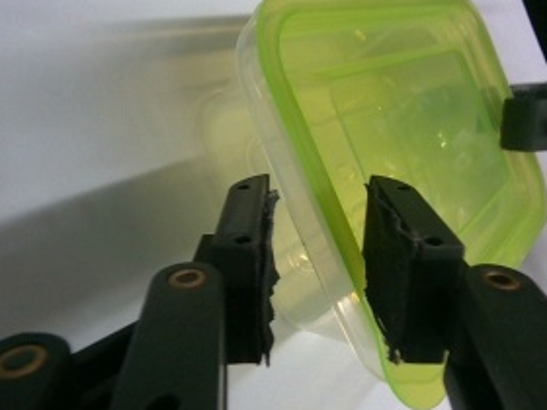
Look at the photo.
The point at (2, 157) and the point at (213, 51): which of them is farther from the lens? the point at (213, 51)
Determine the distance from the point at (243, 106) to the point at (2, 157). about 80 mm
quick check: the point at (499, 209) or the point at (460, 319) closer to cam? the point at (460, 319)
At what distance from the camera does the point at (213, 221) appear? about 138 mm
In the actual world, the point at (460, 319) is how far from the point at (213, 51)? about 124 mm
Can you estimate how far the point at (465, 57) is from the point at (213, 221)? about 131 mm
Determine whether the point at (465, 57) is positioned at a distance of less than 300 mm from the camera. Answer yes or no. yes
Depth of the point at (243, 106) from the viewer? about 157 mm
